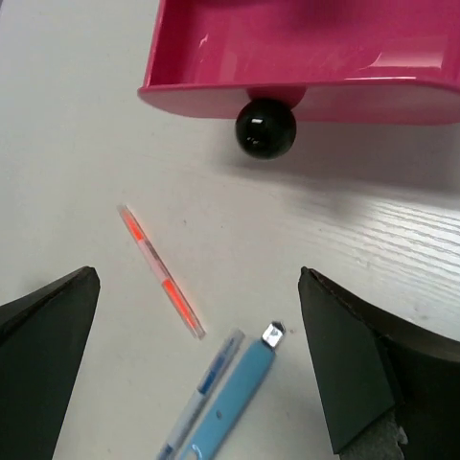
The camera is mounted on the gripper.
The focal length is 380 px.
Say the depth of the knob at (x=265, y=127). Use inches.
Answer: 7.1
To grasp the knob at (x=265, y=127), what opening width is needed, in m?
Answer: 0.030
